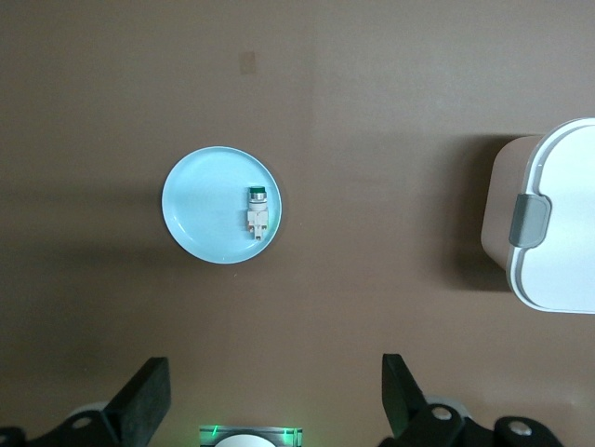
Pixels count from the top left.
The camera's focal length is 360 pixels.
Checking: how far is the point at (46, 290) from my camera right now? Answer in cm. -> 61.2 centimeters, roughly.
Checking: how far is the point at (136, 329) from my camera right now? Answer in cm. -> 63.2 centimeters, roughly.
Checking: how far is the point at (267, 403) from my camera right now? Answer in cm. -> 67.2 centimeters, roughly.
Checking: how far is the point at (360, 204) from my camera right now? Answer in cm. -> 57.5 centimeters, roughly.
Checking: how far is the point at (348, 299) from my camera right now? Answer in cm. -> 61.6 centimeters, roughly.
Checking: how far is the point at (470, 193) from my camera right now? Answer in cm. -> 56.9 centimeters, roughly.
